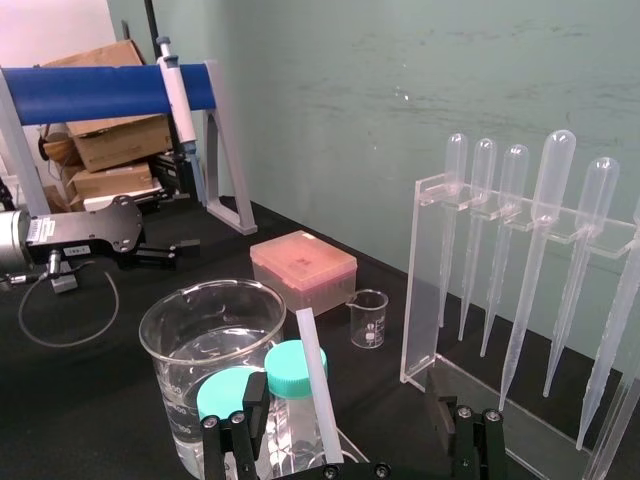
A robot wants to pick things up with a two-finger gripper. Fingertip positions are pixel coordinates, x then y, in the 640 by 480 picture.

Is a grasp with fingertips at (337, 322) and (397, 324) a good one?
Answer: Yes

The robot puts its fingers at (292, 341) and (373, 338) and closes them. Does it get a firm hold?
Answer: No

